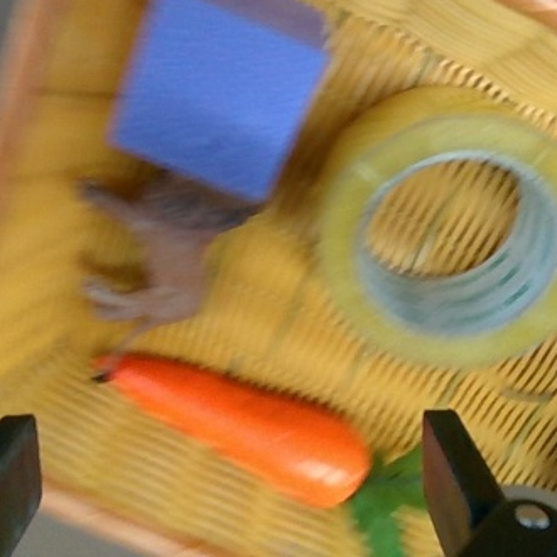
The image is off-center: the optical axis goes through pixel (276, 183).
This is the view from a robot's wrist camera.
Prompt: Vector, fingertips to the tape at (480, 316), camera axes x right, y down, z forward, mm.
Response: 96, -4, 109

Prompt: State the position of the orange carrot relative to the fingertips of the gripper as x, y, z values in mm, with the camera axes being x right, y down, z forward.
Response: 17, 64, 149

